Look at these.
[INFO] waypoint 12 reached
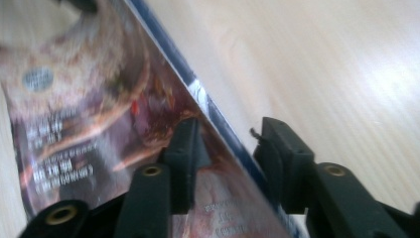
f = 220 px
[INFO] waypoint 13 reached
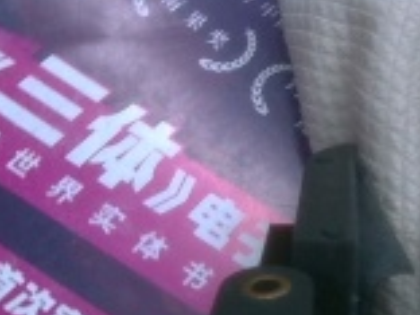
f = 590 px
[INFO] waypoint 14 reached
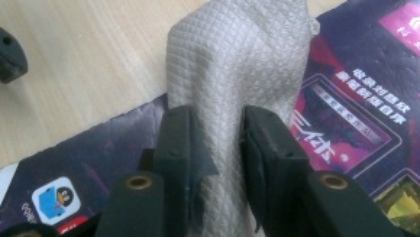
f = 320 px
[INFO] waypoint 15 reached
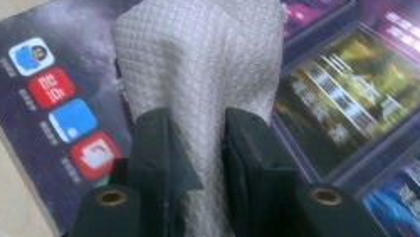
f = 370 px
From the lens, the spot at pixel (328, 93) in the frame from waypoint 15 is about 5 inches away.
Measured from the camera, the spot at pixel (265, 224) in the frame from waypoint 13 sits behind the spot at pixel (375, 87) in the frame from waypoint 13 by 1 inch.
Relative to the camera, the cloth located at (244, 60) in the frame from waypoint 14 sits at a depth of 4 inches.
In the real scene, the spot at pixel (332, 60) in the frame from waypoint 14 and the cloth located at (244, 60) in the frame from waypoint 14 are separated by 3 inches, point to point.
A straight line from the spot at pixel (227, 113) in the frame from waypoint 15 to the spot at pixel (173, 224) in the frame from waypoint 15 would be 1 inch long.
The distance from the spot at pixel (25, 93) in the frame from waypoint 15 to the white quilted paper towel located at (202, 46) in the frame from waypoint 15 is 3 inches.
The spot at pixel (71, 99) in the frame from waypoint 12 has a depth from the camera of 7 inches.
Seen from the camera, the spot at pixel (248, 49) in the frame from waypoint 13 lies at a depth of 5 inches.
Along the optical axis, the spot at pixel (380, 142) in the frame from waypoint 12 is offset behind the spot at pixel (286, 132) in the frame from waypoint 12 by 4 inches.
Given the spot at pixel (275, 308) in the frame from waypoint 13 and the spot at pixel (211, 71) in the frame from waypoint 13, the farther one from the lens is the spot at pixel (211, 71) in the frame from waypoint 13.
